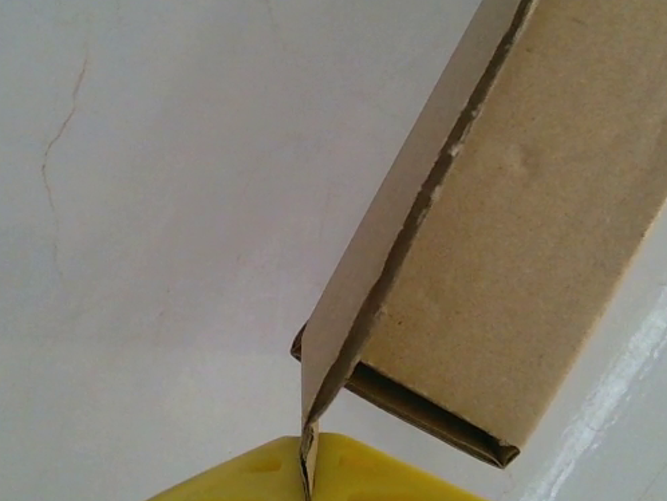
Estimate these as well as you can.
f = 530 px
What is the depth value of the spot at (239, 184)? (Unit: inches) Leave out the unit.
11.1

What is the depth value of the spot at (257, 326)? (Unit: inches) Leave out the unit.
10.8

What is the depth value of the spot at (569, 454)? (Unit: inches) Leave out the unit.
9.9

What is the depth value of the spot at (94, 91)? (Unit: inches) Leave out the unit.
11.6

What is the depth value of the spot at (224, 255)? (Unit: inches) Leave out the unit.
11.0

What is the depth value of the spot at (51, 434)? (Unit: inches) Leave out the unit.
11.0

